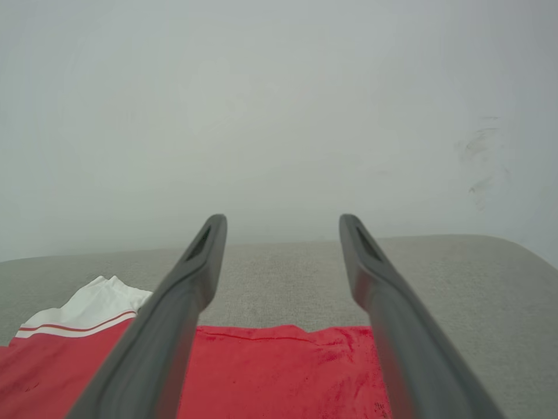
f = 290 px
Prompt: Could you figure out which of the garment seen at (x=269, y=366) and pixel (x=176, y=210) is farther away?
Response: pixel (x=176, y=210)

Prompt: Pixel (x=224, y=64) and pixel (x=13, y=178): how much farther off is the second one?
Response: 17.7 centimeters

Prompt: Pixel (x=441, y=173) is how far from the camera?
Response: 60.5 centimeters

